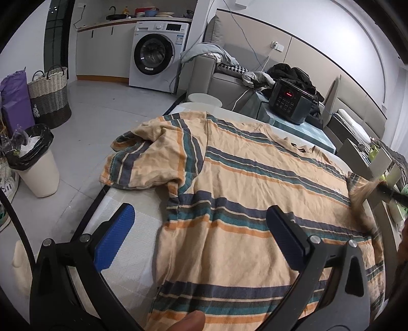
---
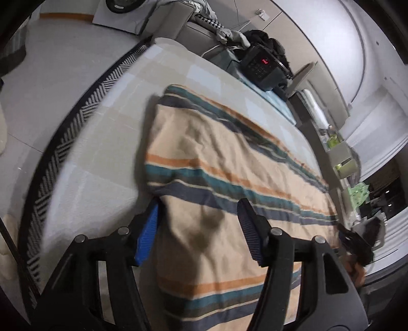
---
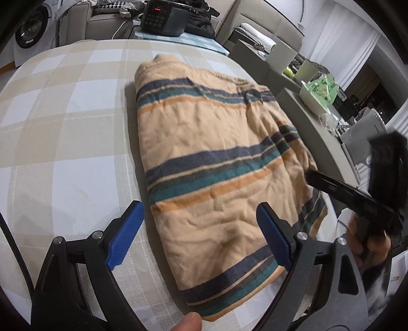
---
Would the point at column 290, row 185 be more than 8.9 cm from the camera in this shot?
Yes.
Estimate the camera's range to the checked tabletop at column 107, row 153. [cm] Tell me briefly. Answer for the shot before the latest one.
It's 14.4 cm away.
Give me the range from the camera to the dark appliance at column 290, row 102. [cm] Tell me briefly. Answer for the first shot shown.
That's 84.2 cm.
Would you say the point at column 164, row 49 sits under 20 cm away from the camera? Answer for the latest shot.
No.
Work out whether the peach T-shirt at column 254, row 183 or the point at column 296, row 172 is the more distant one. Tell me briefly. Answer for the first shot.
Looks like the point at column 296, row 172.
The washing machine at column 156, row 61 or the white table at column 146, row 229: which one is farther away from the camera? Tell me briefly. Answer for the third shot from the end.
The more distant is the washing machine.
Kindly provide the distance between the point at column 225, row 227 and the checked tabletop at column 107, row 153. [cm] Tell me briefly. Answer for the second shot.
Roughly 14.2 cm in a straight line.
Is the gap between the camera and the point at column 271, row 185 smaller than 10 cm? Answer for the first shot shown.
No.
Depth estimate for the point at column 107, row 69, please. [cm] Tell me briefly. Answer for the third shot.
Its depth is about 23.6 cm.
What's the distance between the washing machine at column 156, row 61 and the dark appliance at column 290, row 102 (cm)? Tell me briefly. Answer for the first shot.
Roughly 163.2 cm.
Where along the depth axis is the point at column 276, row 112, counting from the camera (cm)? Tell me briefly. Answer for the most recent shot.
Close to 29.9 cm.
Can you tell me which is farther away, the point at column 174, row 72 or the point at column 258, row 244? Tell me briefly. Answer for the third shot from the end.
I'd go with the point at column 174, row 72.
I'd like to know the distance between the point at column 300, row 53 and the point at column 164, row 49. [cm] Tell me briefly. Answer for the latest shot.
Around 423.6 cm, point to point.
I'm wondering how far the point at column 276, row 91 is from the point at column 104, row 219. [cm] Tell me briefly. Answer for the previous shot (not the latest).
It comes to 153.3 cm.
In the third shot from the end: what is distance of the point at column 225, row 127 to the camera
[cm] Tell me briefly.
Depth: 37.1 cm.
